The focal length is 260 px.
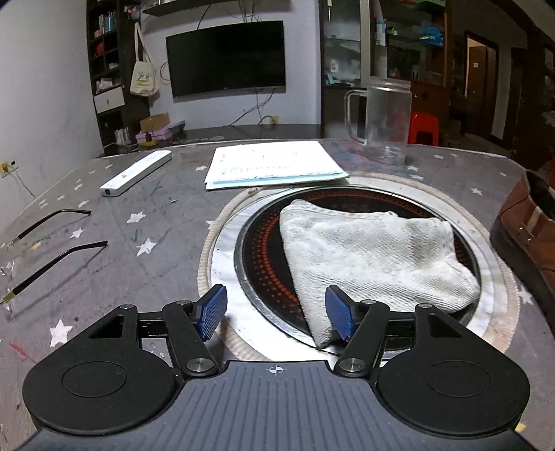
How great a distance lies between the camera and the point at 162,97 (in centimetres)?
206.4

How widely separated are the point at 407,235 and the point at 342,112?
2.203 meters

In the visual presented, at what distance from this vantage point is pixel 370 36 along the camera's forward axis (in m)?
1.413

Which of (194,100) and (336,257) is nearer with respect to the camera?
(336,257)

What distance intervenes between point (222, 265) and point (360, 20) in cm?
206.9

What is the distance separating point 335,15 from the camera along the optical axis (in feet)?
4.727

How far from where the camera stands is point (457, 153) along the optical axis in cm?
47.7

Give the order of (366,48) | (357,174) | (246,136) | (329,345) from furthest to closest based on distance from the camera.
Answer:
(246,136) → (366,48) → (357,174) → (329,345)

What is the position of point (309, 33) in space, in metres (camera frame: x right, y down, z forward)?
(0.284, -1.652, 1.723)

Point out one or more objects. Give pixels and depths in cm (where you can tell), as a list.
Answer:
- white bar (135, 173): 37.7 cm
- clear jar (385, 121)
- round black cooktop (264, 250): 23.2 cm
- white cloth (375, 257): 20.3 cm

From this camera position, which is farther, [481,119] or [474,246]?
[481,119]

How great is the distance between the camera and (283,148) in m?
0.452

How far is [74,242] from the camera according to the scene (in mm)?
245

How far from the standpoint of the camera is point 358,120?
209.6 cm

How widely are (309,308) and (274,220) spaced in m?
0.126

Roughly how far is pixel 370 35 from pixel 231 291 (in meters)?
2.023

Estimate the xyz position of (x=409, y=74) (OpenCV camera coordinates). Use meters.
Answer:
(1.303, -1.497, 1.951)

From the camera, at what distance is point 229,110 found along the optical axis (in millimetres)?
2168
